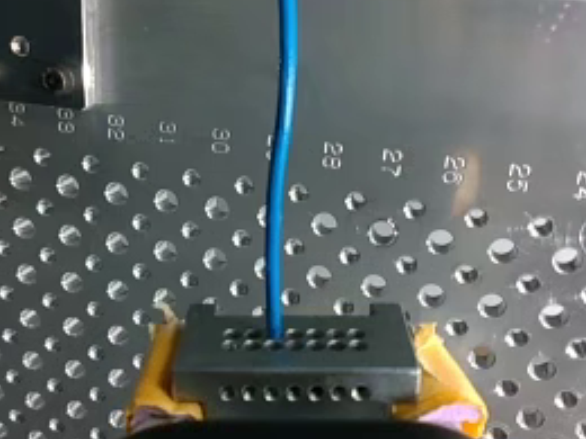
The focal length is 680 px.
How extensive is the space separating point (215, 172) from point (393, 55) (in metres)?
0.07

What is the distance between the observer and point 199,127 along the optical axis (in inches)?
9.41

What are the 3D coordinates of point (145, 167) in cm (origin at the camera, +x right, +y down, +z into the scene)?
(-5.4, -1.9, 25.0)

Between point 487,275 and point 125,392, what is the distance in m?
0.15

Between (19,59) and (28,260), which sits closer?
(19,59)

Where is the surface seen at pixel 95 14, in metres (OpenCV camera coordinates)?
(-0.068, -0.070, 0.236)

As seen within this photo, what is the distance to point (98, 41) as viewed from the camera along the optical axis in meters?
0.24

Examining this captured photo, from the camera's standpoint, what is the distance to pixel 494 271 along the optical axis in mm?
228

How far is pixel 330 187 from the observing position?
234 millimetres

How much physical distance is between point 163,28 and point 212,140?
4.1 centimetres

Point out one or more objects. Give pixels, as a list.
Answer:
- cable [285, 133]

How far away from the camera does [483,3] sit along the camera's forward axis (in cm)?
20.6

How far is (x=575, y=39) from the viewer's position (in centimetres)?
20.3

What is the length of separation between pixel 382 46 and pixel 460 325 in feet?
0.33

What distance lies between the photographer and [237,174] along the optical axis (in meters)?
0.24

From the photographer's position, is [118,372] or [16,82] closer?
[16,82]

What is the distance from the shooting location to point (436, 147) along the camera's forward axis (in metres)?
0.22

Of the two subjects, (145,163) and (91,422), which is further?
(91,422)
